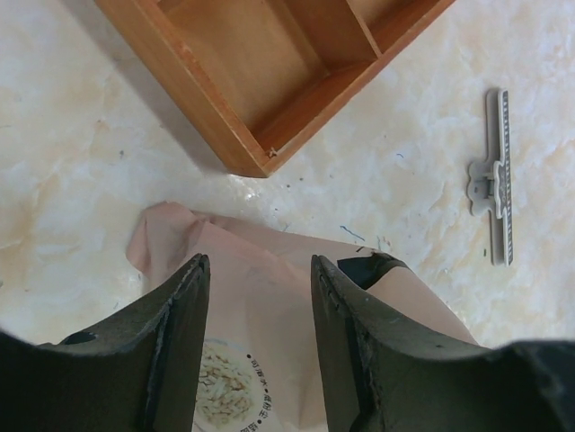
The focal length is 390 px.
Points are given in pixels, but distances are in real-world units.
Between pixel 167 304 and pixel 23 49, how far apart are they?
0.504 feet

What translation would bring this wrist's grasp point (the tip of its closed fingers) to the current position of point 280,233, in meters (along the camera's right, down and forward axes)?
(0.006, -0.009, 0.092)

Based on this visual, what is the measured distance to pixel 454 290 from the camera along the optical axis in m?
0.333

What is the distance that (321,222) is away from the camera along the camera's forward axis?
0.259m

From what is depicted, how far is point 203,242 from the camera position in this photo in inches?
8.06

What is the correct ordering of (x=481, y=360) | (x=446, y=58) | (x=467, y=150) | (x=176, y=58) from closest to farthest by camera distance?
(x=481, y=360), (x=176, y=58), (x=446, y=58), (x=467, y=150)

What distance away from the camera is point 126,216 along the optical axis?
0.200 meters

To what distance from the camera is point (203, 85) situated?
0.163 meters

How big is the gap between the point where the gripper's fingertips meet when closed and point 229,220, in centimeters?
8.2

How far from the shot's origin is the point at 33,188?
178 millimetres

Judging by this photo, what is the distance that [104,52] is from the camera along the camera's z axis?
0.604ft

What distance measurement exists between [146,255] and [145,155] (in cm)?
5.4

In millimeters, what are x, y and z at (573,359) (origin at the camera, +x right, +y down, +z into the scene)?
(24, 12, 34)

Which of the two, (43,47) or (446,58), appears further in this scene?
(446,58)

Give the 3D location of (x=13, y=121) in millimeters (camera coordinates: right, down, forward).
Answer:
(-127, -44, 170)

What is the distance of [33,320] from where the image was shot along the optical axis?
0.609 feet

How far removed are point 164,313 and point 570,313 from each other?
47.6 cm

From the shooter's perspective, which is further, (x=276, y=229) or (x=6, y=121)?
(x=276, y=229)

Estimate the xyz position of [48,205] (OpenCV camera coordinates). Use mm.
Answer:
(-118, -5, 182)

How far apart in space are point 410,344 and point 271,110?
18.2 centimetres

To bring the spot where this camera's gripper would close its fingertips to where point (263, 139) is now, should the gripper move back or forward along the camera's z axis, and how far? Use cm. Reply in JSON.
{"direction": "forward", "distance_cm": 6.6}

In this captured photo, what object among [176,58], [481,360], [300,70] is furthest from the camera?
[300,70]

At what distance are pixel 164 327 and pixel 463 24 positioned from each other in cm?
31.1

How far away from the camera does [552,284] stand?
15.78 inches

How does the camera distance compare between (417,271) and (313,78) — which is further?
(417,271)

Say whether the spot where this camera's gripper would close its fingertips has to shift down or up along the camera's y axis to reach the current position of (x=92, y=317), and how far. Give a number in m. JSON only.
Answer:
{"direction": "down", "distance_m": 0.035}

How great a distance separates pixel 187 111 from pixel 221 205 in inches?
2.24
